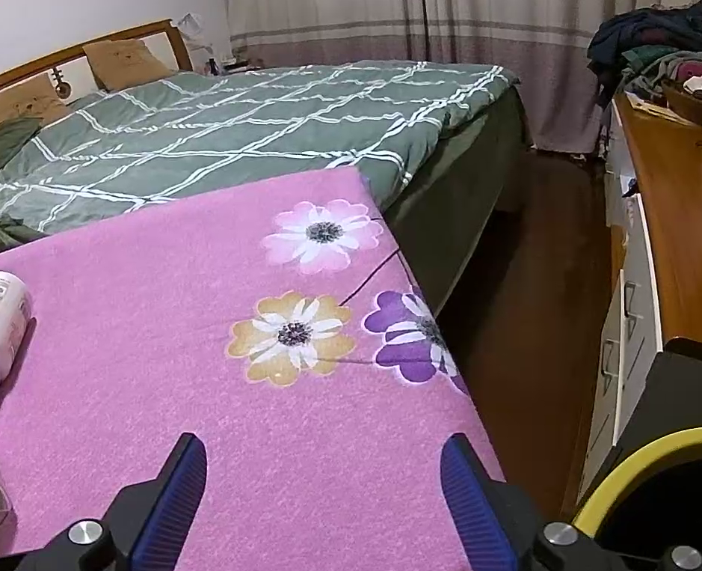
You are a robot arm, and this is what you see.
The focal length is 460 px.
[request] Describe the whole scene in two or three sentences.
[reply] In the foreground, dark gripper fingers with blue inner pads extend over a pink cloth decorated with three flowers. Behind it is a bed with a green cover patterned with white lines, and long curtains hang at the back of the room. On the right, clothes are piled on a wooden-topped cabinet with white drawers, and a yellow-rimmed object sits at the lower corner.
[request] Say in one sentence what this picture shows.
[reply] A two-fingered gripper reaches over a surface covered with a pink floral cloth in a bedroom, with a bed behind it and a wooden-topped cabinet to the right.
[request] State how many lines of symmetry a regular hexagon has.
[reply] A regular hexagon has six lines of symmetry.
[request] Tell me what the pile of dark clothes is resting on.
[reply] The wooden-topped cabinet
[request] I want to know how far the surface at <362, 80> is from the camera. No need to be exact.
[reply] 174 cm
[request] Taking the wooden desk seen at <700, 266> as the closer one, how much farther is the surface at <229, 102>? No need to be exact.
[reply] 117 cm
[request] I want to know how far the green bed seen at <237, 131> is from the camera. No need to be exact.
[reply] 128 cm
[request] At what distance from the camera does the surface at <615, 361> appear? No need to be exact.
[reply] 73 cm
